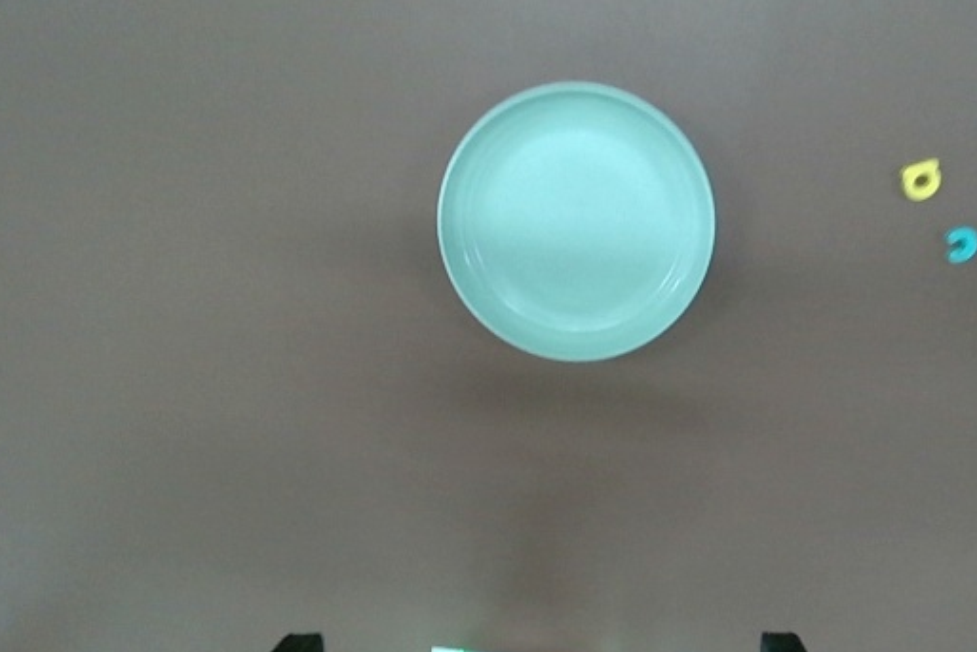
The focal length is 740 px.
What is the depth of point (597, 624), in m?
0.69
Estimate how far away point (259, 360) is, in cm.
59.8
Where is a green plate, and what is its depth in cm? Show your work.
Position in the image: (574, 204)
Edges: (575, 82), (575, 360)
Size in the image = 360 − 82 = 278 px
Physical size ≈ 19.9 cm
Depth = focal length × physical size ÷ size in the image = 740 × 19.9 ÷ 278 = 53.0 cm
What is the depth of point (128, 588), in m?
0.69
